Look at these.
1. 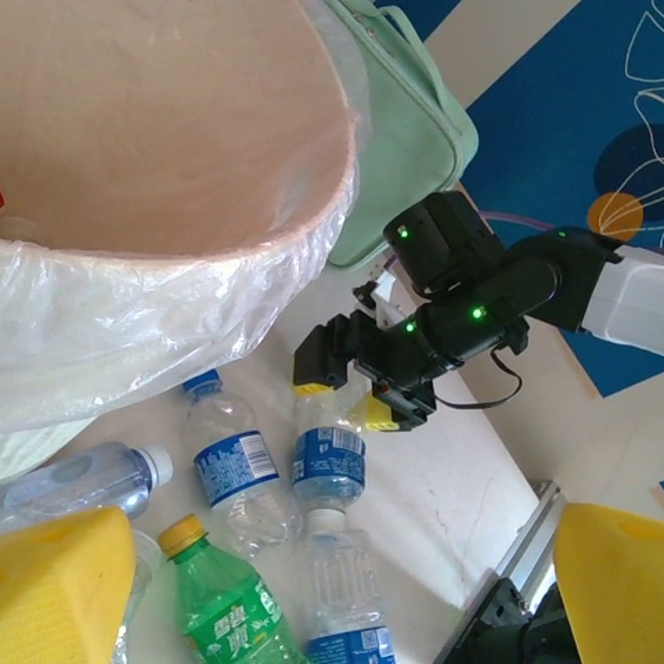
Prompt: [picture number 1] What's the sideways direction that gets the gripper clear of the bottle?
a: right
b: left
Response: a

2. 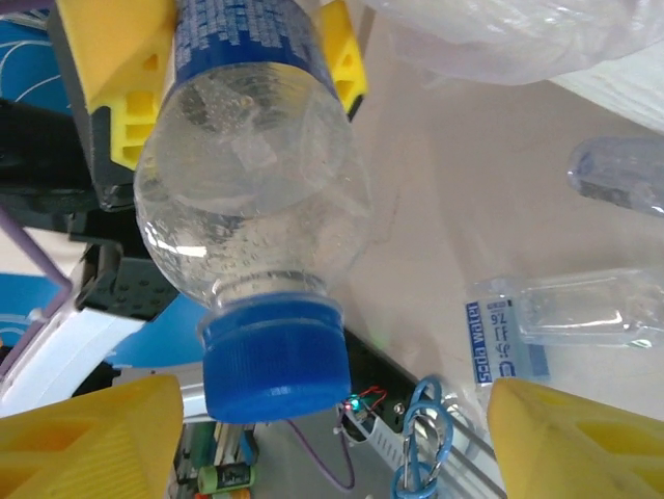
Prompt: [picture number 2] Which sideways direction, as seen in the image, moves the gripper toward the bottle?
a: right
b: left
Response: a

